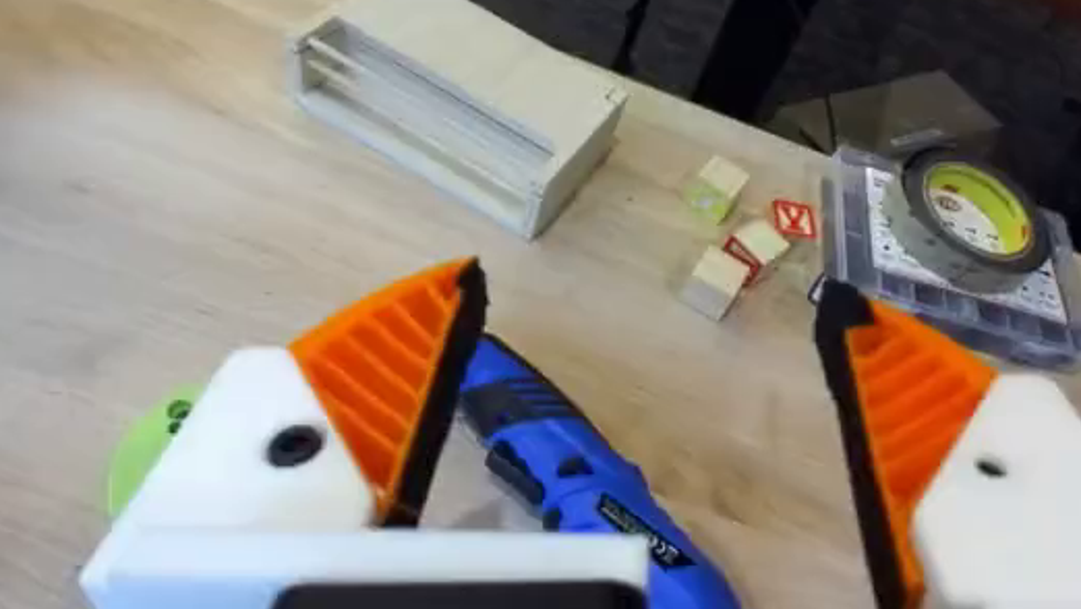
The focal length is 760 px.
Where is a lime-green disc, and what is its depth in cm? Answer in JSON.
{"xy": [135, 444], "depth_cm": 33.0}
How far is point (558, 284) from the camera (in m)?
0.465
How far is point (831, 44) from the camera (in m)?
2.332
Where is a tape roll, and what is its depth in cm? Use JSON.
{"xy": [963, 216], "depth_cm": 55.3}
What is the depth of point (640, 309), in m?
0.470
